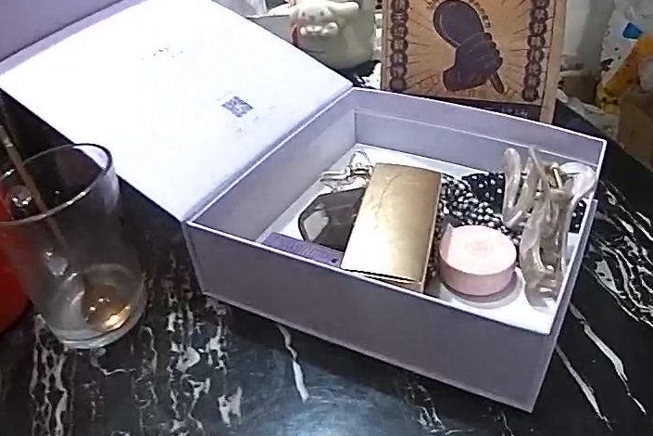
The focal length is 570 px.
Compared with the lilac box seen at column 218, row 121, is the gold rectangular box seen at column 393, row 235 further right or left in the photo? Answer: right
Is the gold rectangular box seen at column 393, row 235 narrow enough for a 8 centimeters grip? Answer: yes
Vertical direction only, in the image: which way is the lilac box seen at column 218, row 121 from the gold rectangular box seen at column 393, row 235, up or down? Answer: up
